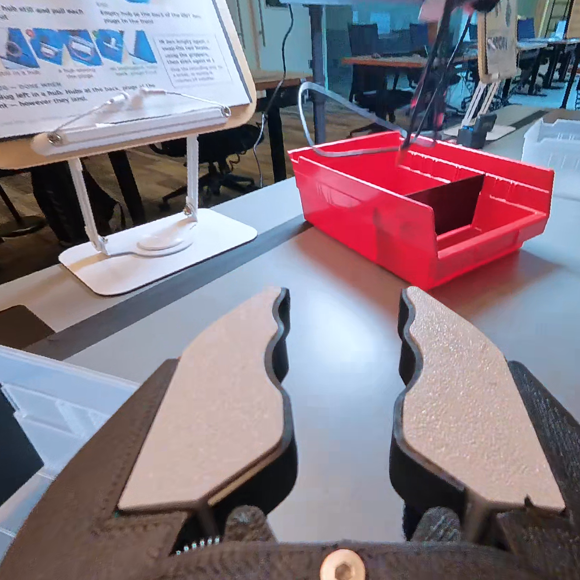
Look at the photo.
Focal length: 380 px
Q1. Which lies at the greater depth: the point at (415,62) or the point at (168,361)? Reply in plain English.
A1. It's the point at (415,62).

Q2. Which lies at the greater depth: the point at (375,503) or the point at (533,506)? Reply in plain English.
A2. It's the point at (375,503).

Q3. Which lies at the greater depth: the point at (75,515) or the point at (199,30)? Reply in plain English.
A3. It's the point at (199,30).

